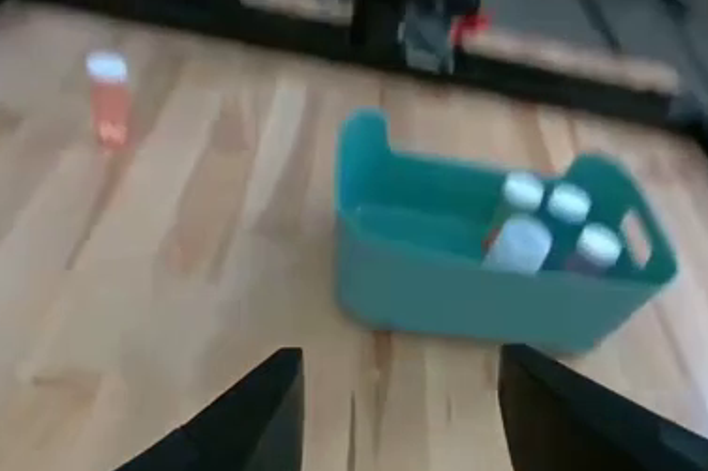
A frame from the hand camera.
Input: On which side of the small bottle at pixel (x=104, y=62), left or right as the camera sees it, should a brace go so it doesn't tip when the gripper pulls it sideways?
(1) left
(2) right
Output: 2
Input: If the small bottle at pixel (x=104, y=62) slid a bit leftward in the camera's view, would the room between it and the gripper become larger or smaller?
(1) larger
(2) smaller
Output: 1
